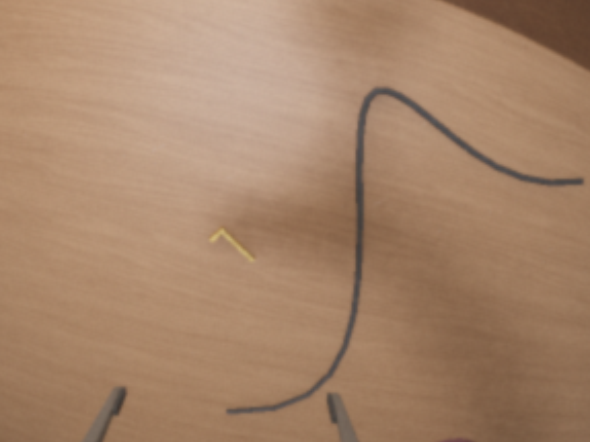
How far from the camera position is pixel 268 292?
364mm

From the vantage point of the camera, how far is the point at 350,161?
1.058 ft

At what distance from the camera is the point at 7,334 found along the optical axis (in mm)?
382

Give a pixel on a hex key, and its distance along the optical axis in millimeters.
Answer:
(223, 231), 337 millimeters

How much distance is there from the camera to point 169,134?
0.312 metres

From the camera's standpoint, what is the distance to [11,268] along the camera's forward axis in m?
0.352

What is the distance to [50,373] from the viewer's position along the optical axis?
0.401 metres

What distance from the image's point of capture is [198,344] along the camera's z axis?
1.259 feet

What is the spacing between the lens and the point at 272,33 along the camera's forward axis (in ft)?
0.939
